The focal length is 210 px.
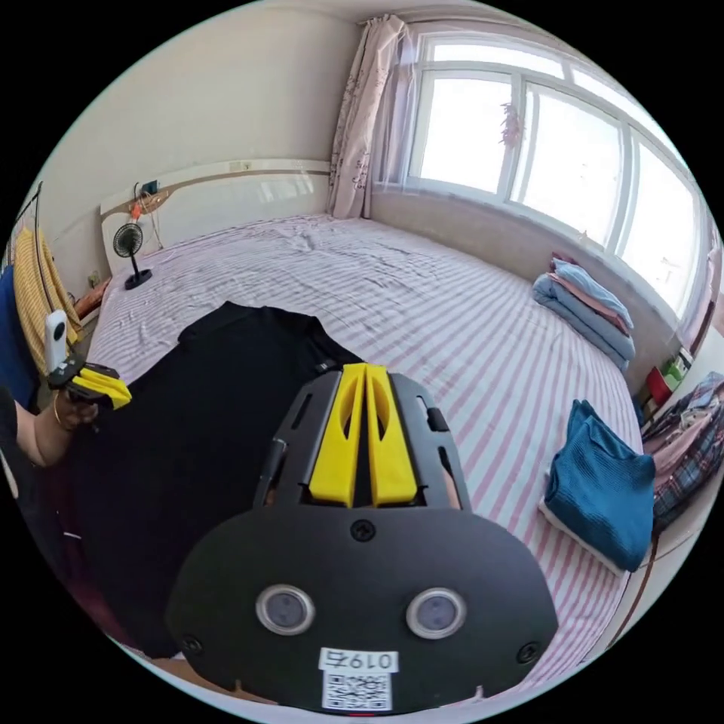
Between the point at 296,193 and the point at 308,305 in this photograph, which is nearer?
the point at 308,305

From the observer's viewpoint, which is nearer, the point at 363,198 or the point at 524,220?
the point at 524,220

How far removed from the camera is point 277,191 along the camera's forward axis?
143.3 centimetres

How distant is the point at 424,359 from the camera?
0.490 metres

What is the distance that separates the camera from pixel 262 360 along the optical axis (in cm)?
43.6

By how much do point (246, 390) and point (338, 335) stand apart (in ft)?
0.819

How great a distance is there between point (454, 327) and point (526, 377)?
25.6 cm

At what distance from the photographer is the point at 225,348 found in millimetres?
446

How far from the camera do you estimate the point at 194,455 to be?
0.271 m

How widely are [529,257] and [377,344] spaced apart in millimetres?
1559

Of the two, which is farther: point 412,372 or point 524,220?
point 524,220

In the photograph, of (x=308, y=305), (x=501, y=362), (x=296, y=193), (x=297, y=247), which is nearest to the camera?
(x=501, y=362)

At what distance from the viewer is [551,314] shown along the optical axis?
2.624 feet

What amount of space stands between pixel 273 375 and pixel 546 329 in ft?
3.277

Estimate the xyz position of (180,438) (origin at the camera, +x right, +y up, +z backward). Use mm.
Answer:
(-335, -128, -284)

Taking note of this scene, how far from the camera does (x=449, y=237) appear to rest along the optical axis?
1528 millimetres

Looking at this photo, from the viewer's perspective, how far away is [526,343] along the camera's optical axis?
1.956ft

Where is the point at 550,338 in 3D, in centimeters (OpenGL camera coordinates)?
(73.4, 11.6, -64.0)

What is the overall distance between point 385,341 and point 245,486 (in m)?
0.425

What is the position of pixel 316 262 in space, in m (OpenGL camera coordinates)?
(-0.223, 0.479, -0.888)

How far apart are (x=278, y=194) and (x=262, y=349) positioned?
190.6 cm

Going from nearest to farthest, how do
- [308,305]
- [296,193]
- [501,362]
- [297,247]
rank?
[501,362] → [308,305] → [297,247] → [296,193]

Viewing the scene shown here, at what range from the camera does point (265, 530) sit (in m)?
0.042
